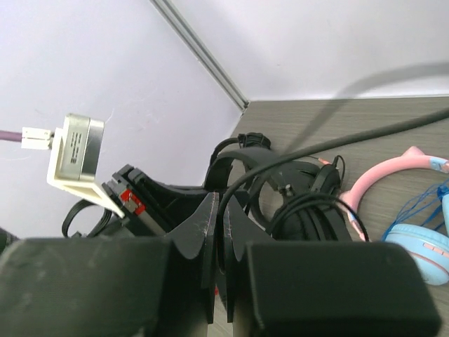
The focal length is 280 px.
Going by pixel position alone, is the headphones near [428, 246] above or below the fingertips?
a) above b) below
b
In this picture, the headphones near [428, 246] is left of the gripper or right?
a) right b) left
a
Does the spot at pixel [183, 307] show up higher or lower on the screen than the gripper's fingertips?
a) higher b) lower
b
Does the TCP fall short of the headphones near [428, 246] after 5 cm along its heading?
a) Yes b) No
a
